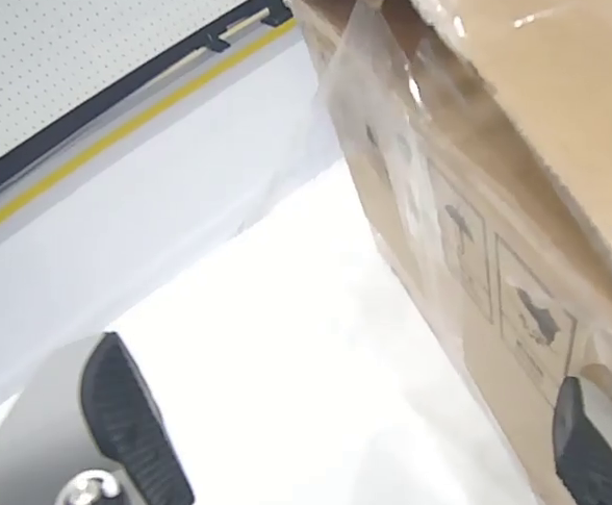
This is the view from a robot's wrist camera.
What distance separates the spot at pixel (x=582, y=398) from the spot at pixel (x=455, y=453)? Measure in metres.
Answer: about 0.146 m
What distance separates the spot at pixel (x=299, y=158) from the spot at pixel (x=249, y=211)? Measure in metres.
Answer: about 0.242 m
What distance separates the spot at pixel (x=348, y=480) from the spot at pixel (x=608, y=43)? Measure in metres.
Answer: about 0.213 m
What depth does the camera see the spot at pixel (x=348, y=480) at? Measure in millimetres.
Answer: about 239 mm
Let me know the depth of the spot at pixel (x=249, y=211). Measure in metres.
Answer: about 1.531 m
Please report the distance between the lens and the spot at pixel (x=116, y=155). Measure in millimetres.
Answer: about 1998 mm
